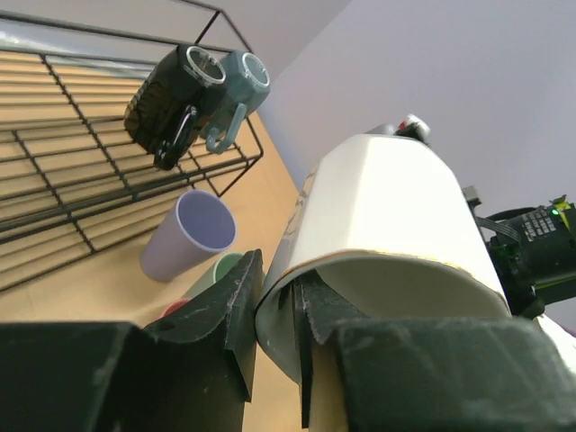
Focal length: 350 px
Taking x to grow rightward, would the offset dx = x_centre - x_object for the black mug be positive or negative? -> positive
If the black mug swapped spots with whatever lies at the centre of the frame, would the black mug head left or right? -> right
